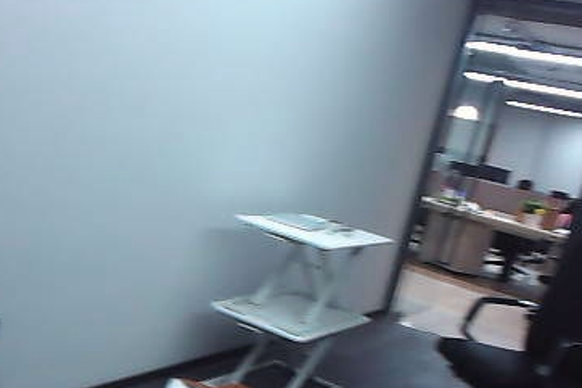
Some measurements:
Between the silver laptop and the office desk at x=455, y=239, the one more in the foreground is the silver laptop.
